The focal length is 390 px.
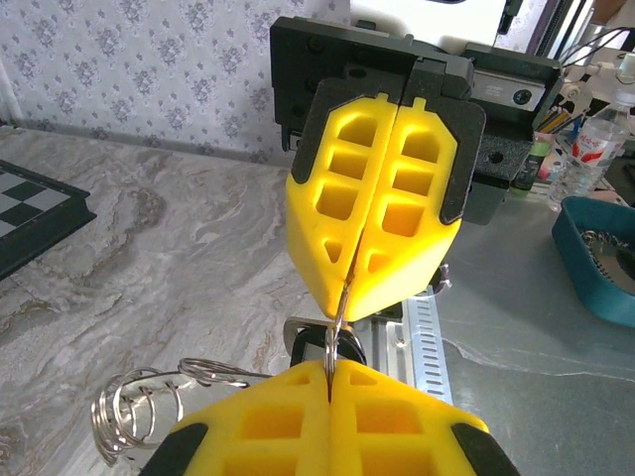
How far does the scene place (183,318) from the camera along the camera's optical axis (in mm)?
459

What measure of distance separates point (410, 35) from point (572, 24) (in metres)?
0.641

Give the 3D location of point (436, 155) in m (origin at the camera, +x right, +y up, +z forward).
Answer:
(0.034, 0.025, 0.115)

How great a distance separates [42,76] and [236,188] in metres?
0.477

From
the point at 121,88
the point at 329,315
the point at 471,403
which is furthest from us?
the point at 121,88

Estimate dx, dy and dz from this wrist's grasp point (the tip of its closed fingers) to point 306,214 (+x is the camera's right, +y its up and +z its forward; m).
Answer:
(-0.006, 0.042, 0.015)

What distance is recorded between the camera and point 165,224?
1.921ft

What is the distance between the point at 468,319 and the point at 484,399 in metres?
0.113

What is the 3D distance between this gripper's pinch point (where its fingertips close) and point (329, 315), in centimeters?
1.9

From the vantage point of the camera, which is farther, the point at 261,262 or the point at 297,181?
the point at 261,262

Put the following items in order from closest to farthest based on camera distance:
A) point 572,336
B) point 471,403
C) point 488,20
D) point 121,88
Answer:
point 488,20
point 471,403
point 572,336
point 121,88

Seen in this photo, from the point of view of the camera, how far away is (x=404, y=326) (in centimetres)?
49.4

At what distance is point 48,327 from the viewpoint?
0.428 metres

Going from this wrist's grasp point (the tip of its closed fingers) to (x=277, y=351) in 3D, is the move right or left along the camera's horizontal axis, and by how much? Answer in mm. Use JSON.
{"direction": "left", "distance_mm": 52}

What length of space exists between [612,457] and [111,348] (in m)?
0.536

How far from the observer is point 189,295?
488 mm

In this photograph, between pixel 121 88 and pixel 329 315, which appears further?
pixel 121 88

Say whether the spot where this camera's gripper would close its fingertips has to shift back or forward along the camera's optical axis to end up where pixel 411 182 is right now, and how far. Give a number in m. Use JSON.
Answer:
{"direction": "forward", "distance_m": 0.022}

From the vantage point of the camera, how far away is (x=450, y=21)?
13.5 centimetres

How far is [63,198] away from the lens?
0.537 m

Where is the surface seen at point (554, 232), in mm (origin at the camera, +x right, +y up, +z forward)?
(402, 11, 670)

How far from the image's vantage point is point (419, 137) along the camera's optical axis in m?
0.117

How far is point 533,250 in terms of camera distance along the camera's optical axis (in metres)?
0.645

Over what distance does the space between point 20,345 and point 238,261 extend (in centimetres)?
25.8

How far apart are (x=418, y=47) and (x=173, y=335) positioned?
0.410 metres

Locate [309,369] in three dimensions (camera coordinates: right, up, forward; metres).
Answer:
(-0.003, -0.028, 0.084)

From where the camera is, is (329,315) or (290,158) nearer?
(329,315)
